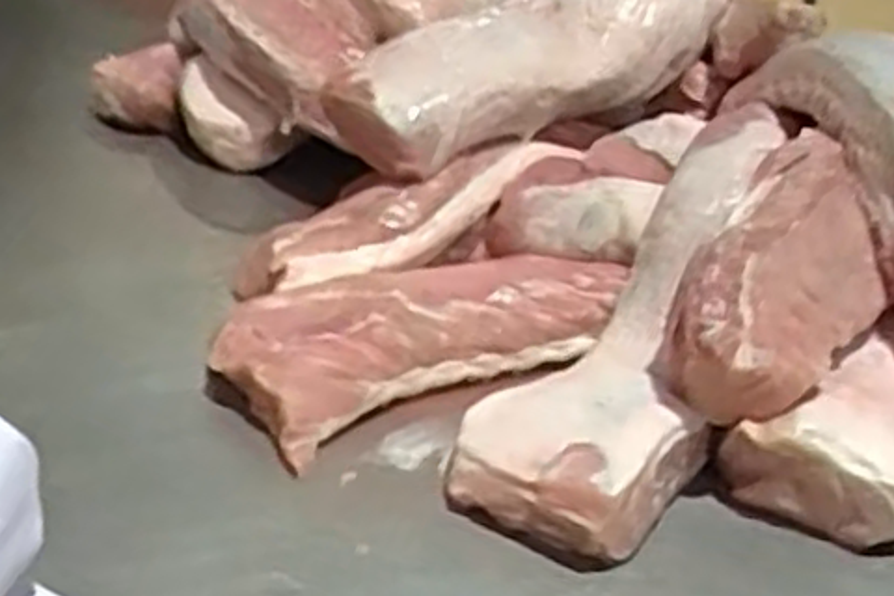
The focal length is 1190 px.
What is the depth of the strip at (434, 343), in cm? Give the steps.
Opposite edges: (252, 418), (620, 265)
True size ≈ 29.6 cm
Size in the image = √((620 - 252)² + (418 - 265)²) = 399 px
Distance from the camera = focal length · true size / size in the image = 1190 · 29.6 / 399 = 88.3 cm
